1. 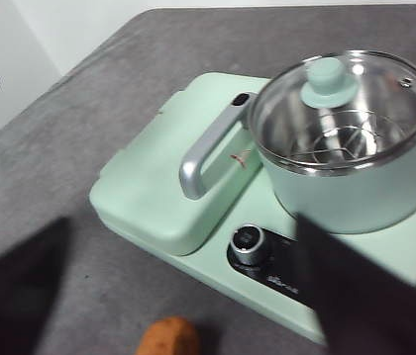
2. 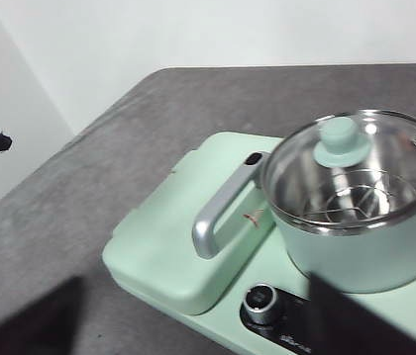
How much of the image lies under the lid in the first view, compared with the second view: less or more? more
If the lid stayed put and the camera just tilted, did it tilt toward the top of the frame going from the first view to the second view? yes
